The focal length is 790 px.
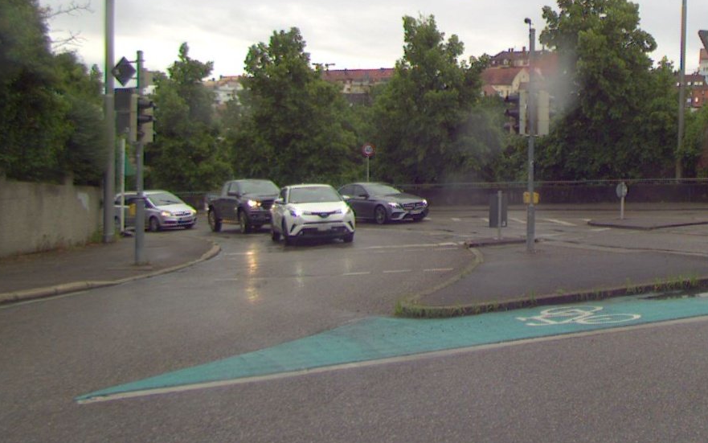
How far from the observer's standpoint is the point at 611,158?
3259 centimetres

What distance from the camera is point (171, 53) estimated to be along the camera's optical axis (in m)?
51.9

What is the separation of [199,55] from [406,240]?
36.9m

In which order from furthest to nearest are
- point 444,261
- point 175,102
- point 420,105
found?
point 175,102 > point 420,105 > point 444,261

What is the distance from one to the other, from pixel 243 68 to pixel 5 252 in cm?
2957

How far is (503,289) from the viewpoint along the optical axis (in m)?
9.10

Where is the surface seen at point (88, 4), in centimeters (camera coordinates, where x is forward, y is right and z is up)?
(1840, -573, 462)

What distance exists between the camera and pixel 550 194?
33.8m

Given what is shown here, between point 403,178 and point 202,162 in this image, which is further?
point 202,162

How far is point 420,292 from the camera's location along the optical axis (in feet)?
30.5

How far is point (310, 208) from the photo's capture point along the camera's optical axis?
20.4 meters

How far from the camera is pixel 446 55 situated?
40.4 m

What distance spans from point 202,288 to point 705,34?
8.03 metres

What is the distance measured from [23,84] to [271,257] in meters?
5.72

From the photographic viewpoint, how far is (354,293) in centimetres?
1018

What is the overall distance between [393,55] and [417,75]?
167cm

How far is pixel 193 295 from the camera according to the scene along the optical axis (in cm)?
1081

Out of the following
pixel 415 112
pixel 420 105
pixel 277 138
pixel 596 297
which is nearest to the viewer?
pixel 596 297

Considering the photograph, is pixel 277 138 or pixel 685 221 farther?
pixel 277 138

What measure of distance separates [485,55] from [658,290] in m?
31.4

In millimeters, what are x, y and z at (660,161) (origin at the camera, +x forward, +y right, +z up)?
(31211, 12705, 2349)

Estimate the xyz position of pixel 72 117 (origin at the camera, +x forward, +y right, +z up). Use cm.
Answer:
(1935, -630, 231)

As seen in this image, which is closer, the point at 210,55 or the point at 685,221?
the point at 685,221
